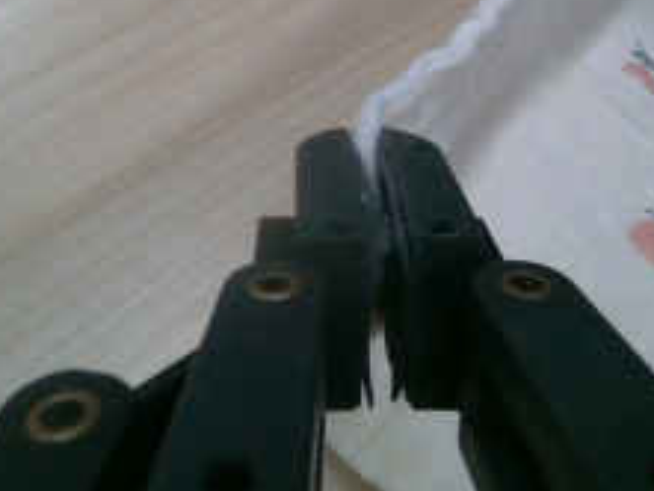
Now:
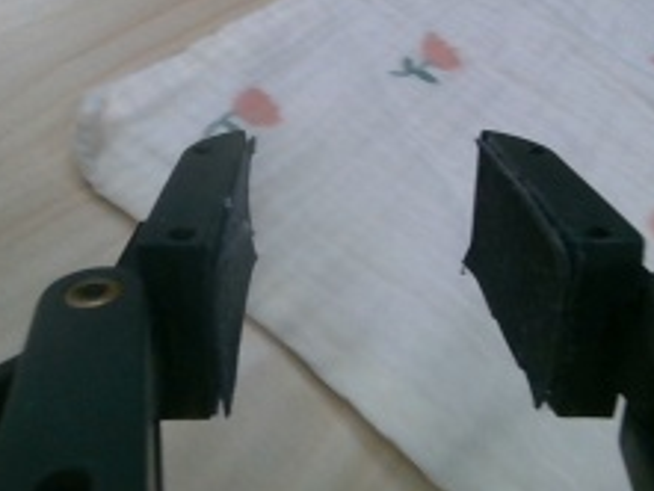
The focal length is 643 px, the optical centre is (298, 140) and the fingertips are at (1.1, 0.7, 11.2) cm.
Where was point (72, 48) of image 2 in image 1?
[24, 72]
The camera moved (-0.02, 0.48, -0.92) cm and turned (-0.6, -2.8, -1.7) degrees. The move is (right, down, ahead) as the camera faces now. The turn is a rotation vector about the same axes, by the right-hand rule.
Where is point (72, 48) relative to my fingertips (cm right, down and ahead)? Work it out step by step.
In image 1: (24, 72)
Lens distortion: small
Without the rotation = (24, 72) rotated by (0.6, 2.8, 1.7) degrees = (62, 59)
Parallax in y = 59 - 48 = 11 px
Pixels from centre = 59 - 140 = -81 px
Depth = (focal length * move down - pixels from centre * move ahead) / parallax = (643 * 0.48 - (-81) * (-0.92)) / 11 = (308.64 - 74.52) / 11 = 234.12 / 11 = 21.3 cm
Right of the camera = (x - centre x) * depth / focal length = (72 - 298) * 21.3 / 643 = -7.5 cm
Down from the camera = (y - centre y) * depth / focal length = (48 - 140) * 21.3 / 643 = -3.0 cm
From the fingertips = (right, down, depth) - fingertips = (-7.5, -3.0, 21.3) - (1.1, 0.7, 11.2) = (-8.6, -3.7, 10.1) cm
Between the fingers? no
